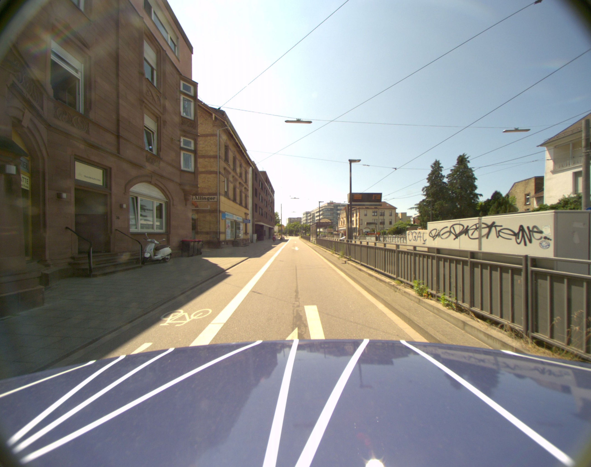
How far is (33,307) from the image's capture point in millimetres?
3989

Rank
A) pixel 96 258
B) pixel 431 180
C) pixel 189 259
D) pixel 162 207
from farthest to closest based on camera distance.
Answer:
pixel 431 180 > pixel 189 259 > pixel 162 207 > pixel 96 258

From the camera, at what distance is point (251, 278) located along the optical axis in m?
8.01

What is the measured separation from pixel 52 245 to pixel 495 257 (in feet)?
34.0

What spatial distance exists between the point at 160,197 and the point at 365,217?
250ft

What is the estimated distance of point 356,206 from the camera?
10246mm

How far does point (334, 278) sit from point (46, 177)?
30.4 ft

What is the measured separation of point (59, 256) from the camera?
6.32 m

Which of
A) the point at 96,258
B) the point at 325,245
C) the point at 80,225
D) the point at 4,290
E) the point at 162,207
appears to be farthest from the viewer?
the point at 325,245

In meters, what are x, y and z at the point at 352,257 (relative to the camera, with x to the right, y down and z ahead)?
(2.42, 0.94, 8.96)

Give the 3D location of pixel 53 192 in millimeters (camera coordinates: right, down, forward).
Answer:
(-7218, -1286, 6171)

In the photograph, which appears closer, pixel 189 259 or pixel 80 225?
pixel 80 225

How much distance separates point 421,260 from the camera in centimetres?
417

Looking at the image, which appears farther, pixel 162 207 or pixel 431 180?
pixel 431 180

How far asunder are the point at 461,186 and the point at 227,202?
42803mm

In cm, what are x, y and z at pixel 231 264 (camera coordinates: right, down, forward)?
(-351, 153, 1117)

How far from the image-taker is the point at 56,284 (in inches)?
237

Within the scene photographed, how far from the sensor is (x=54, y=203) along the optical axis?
20.3ft

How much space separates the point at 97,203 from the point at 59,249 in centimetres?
241

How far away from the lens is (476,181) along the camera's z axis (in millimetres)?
39339

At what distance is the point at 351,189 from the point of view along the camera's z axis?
32.0 ft

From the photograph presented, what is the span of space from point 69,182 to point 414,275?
10.2 metres
